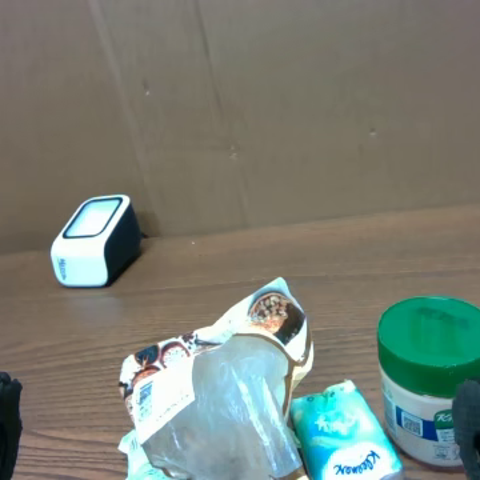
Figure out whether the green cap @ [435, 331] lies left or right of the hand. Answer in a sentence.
For alignment with the green cap @ [435, 331], the direction of travel is right.
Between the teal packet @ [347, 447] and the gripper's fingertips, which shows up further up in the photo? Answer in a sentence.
In the photo, the gripper's fingertips appear further up.
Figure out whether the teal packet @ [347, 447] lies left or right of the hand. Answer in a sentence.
For alignment with the teal packet @ [347, 447], the direction of travel is right.
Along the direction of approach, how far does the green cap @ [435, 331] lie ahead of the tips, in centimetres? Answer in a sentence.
Looking down the gripper's axis, the fingertips are behind the green cap @ [435, 331] by 13.5 cm.
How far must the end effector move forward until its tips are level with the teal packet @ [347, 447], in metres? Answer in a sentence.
Moving straight along its axis, the tool tip reaches the level of the teal packet @ [347, 447] after 0.110 m.
